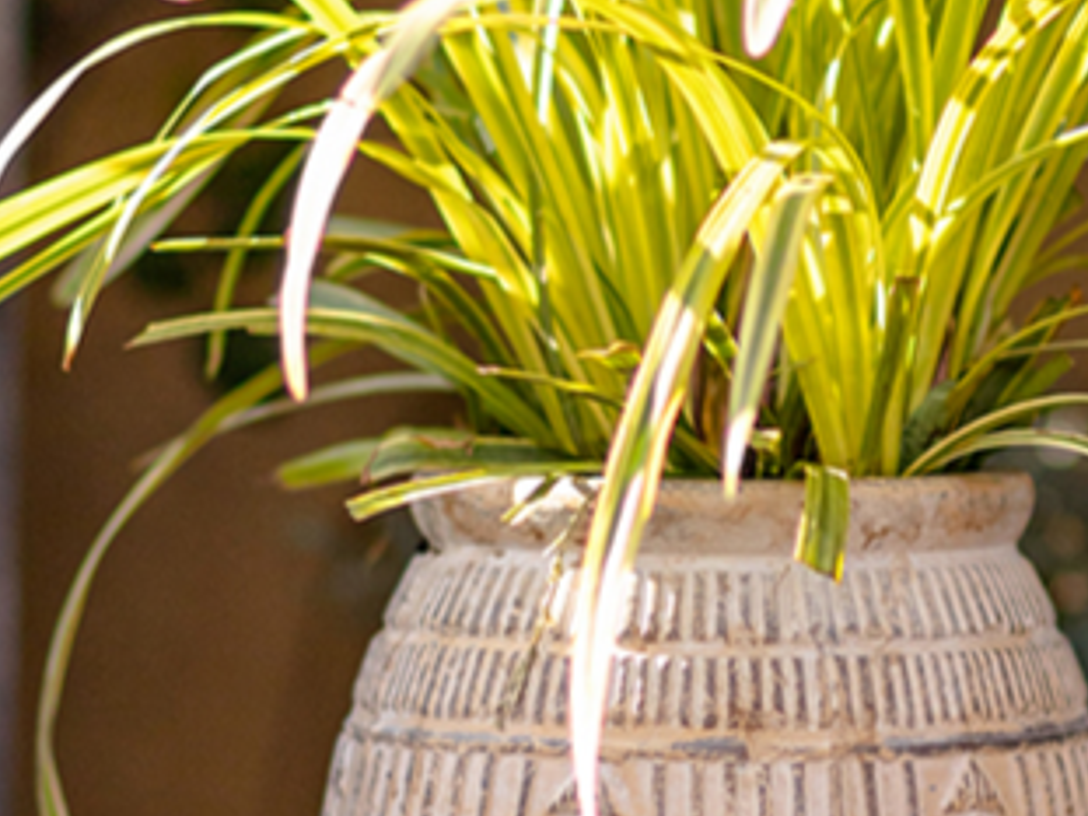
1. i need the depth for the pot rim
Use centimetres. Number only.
119.4
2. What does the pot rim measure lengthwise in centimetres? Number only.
17.4
